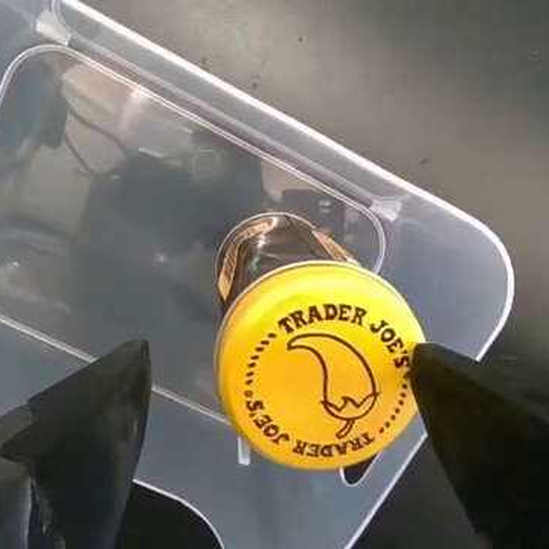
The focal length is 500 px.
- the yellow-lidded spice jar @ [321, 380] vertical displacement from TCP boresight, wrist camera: Down 4 mm
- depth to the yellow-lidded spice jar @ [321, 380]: 110 mm
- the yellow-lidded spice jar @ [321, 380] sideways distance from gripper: Right 7 mm
